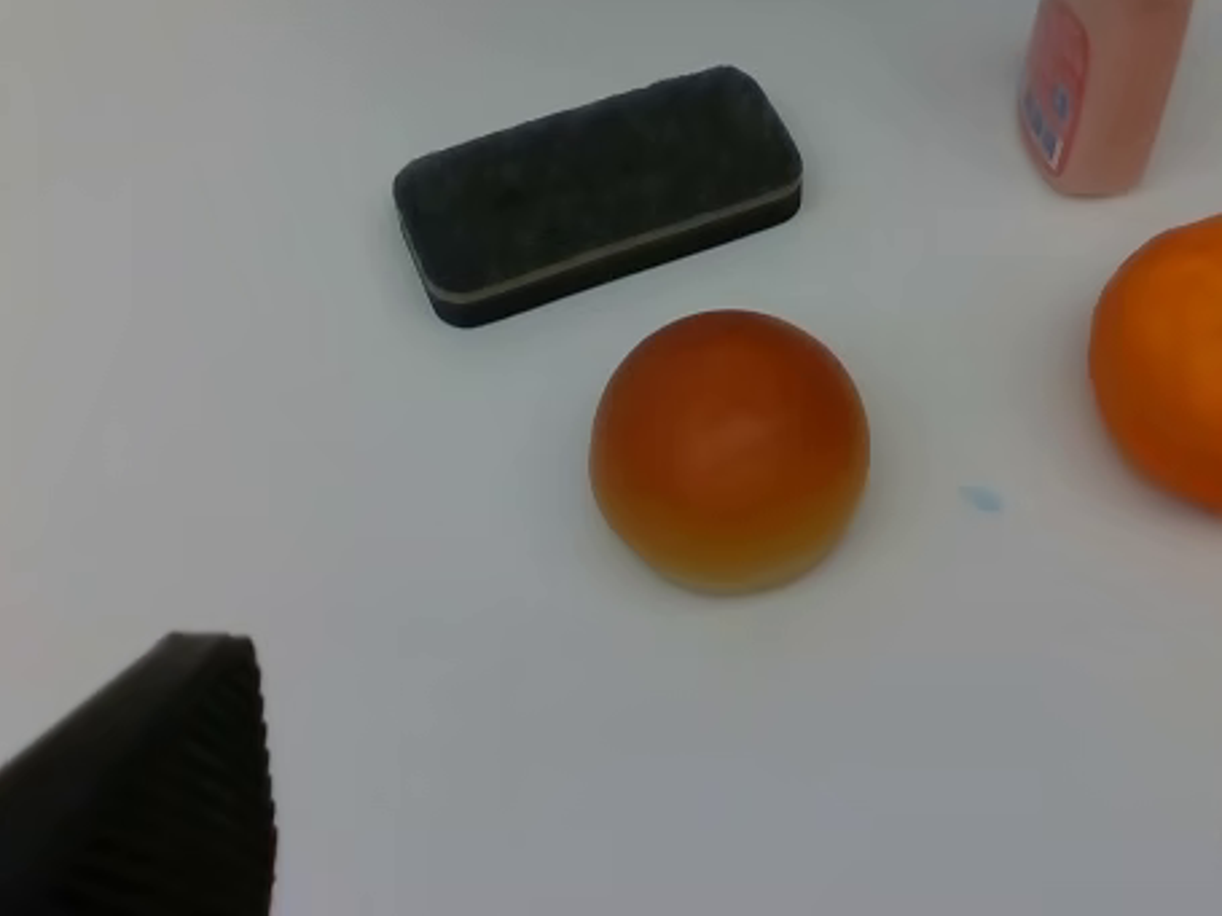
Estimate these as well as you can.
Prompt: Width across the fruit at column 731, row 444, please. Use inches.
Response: roughly 2.4 in

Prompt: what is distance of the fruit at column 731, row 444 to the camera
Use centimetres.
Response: roughly 33.8 cm

